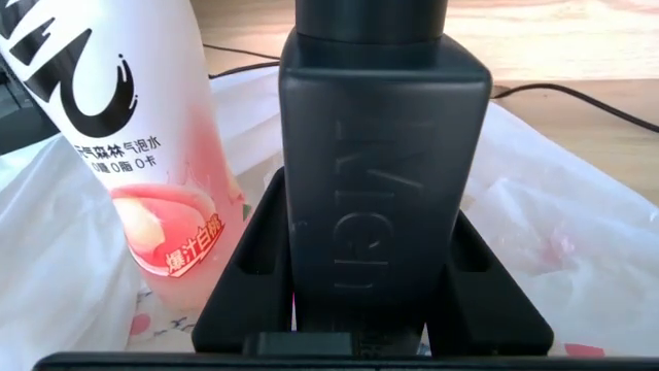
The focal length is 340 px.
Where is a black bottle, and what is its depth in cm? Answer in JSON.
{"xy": [385, 86], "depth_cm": 5.4}
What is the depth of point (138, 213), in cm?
14.1
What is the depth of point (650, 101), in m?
0.33
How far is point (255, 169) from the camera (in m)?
0.27
